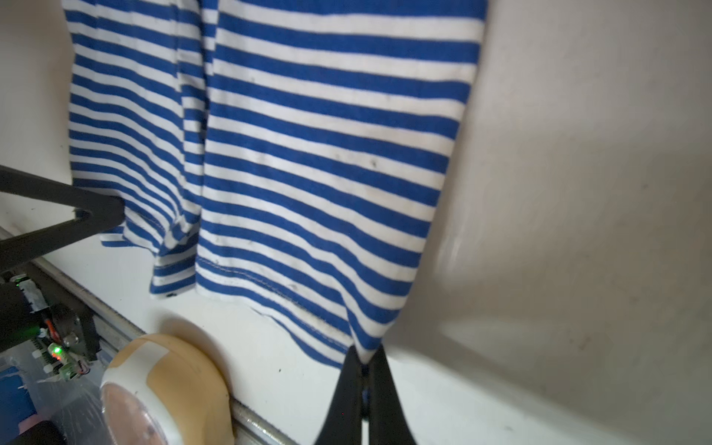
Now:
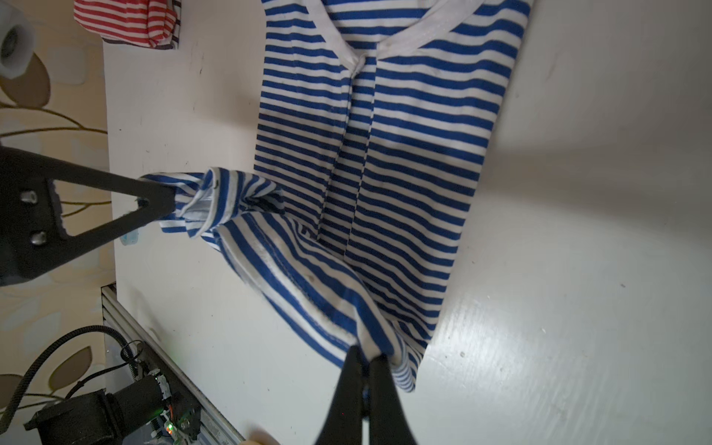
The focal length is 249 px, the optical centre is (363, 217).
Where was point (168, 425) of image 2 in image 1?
[54, 349]
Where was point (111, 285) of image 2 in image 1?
out of view
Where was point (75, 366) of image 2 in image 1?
out of view
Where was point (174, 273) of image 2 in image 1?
out of view
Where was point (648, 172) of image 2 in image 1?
out of view
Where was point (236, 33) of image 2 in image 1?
out of view
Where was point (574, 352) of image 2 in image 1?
out of view
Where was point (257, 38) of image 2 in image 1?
out of view
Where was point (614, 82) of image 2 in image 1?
out of view
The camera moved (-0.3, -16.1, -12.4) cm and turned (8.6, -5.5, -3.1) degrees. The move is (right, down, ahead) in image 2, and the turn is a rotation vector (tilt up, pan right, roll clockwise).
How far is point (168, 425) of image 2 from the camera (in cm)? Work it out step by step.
Match in image 1: (54, 349)
Lens distortion: small, but non-square pixels can throw off triangulation
Depth by eye ≈ 41.1 cm
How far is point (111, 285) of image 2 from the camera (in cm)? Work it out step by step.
Match in image 1: out of view, so can't triangulate
Depth by eye ≈ 58.6 cm
